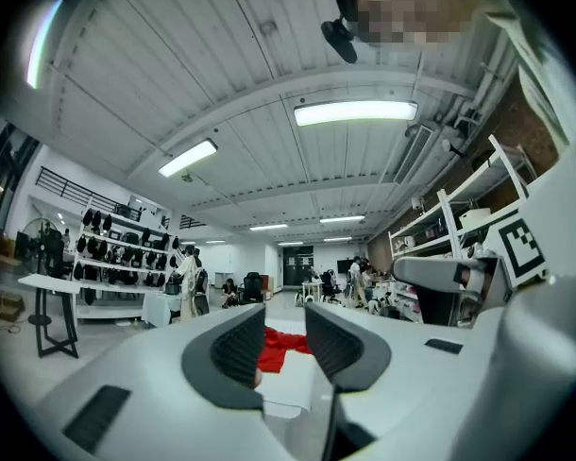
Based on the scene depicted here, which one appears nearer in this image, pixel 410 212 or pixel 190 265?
pixel 190 265

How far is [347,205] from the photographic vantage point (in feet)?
12.43

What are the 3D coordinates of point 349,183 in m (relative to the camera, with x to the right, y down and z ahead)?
(1.200, -0.916, 2.570)

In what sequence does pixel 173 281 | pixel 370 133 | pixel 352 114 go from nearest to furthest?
pixel 352 114
pixel 370 133
pixel 173 281

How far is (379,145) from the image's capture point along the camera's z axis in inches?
69.50

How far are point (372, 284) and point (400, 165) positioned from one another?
361.1 centimetres

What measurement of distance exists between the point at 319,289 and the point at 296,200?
289.3 centimetres

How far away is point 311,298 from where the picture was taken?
406.6 cm

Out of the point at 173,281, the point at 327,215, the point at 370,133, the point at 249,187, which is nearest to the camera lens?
the point at 370,133

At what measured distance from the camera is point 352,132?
1628 millimetres

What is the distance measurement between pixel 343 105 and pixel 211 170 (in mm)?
2321

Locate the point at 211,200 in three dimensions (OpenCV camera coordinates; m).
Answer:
(-1.995, -0.789, 3.452)

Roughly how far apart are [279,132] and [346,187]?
162.0 centimetres

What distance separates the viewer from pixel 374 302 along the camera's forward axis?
285.1 centimetres

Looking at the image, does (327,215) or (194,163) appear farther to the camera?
(327,215)

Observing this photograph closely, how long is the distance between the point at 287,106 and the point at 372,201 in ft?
10.70

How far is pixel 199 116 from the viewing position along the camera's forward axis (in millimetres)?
1220

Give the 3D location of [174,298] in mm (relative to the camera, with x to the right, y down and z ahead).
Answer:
(-1794, 1054, 1755)

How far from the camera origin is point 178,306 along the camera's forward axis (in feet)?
5.77

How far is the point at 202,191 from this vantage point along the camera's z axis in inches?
116.75

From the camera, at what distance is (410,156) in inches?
65.15

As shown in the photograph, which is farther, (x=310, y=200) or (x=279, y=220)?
(x=279, y=220)

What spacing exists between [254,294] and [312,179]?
2.99 m
